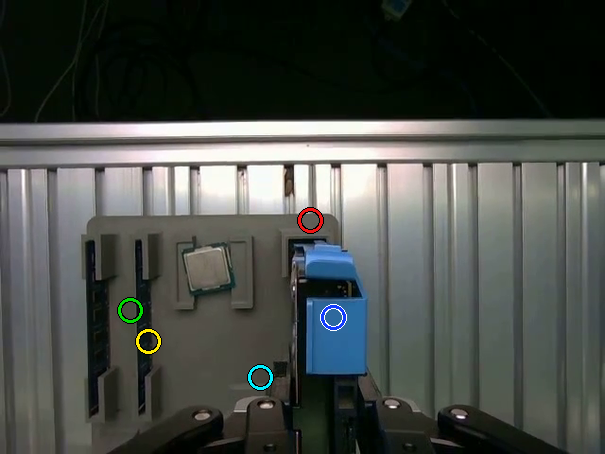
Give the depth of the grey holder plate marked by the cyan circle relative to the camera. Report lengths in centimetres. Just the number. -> 30.8
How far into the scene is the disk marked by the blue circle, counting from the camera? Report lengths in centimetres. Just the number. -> 11.6
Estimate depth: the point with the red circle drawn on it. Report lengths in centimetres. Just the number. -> 30.4
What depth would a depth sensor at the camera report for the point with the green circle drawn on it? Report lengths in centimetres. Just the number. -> 30.2
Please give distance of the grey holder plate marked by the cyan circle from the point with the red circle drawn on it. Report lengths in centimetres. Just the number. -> 13.6
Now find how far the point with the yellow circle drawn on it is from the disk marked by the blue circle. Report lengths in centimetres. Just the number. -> 23.5
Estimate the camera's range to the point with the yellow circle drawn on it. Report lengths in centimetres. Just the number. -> 29.9
